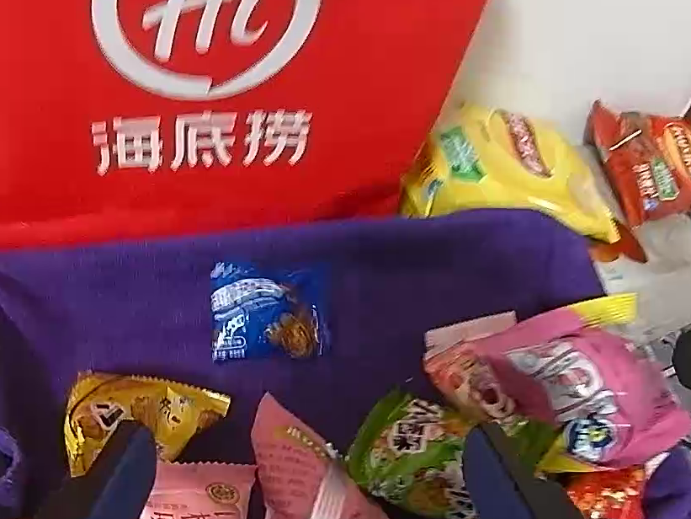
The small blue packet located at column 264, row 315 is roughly 5.8cm across.
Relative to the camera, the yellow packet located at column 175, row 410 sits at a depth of 20.0cm.
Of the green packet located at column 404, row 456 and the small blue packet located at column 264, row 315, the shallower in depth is the green packet.
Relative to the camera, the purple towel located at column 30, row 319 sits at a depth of 22.2cm.
